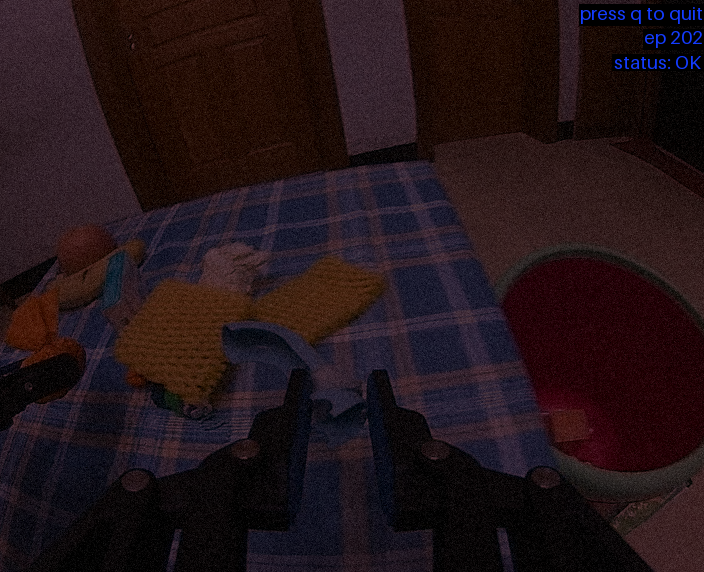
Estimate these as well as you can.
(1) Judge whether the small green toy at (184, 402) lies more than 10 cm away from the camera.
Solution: Yes.
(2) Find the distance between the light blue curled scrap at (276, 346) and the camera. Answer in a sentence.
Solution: The light blue curled scrap at (276, 346) appears at a camera distance of 14.7 cm.
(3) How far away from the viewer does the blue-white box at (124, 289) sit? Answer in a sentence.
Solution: From where the picture was taken, the blue-white box at (124, 289) is about 25.4 cm away.
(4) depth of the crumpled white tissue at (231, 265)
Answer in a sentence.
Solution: The picture puts the crumpled white tissue at (231, 265) at a depth of 27.0 cm.
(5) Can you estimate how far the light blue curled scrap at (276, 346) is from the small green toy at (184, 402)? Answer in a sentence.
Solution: Taking depth into account, the small green toy at (184, 402) and the light blue curled scrap at (276, 346) are 10.1 cm apart.
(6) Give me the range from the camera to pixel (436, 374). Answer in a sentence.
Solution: The picture puts pixel (436, 374) at a depth of 21.7 cm.
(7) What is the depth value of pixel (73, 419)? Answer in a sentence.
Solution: Seen from the camera, pixel (73, 419) lies at a depth of 21.5 cm.
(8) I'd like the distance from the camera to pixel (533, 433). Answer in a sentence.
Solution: The distance between the lens and pixel (533, 433) is 17.6 cm.
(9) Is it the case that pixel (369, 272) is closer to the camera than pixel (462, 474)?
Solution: No.
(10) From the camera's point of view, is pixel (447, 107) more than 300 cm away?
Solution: No.
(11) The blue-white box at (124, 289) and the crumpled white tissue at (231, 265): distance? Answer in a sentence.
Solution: The distance of the blue-white box at (124, 289) from the crumpled white tissue at (231, 265) is about 9.4 cm.
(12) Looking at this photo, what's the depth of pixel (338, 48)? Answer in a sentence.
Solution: The camera is separated from pixel (338, 48) by 130.5 cm.
